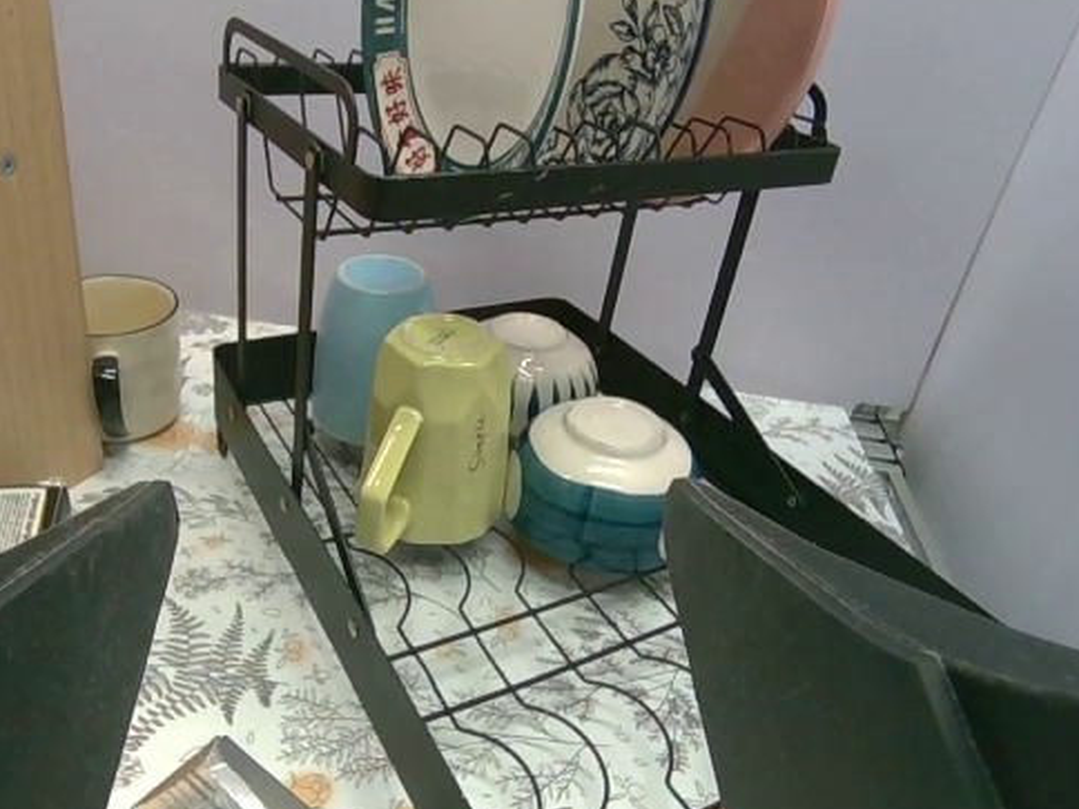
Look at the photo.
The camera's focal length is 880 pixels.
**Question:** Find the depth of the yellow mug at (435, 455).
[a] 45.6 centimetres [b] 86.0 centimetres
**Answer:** a

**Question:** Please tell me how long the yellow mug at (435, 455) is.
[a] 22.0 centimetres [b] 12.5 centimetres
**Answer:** b

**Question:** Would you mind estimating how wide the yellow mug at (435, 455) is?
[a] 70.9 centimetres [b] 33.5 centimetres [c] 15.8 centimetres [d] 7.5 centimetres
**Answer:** d

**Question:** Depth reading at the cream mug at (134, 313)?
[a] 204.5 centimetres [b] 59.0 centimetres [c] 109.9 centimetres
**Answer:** b

